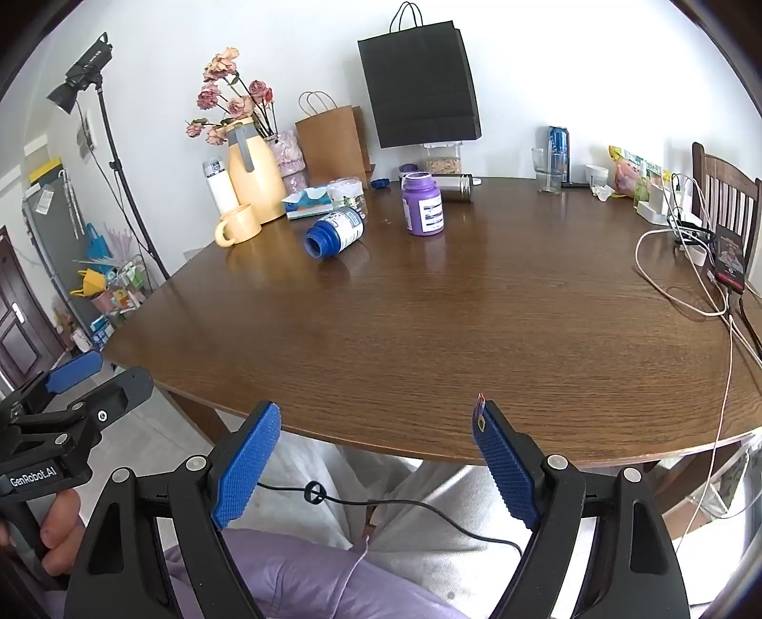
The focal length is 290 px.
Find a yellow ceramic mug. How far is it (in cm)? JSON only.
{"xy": [239, 224], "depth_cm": 62.9}
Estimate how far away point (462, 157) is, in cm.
72.2
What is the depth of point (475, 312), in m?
0.300
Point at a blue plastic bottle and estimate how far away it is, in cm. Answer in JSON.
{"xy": [342, 226], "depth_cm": 43.9}
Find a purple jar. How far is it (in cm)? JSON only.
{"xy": [422, 198], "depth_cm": 42.0}
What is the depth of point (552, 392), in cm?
20.6
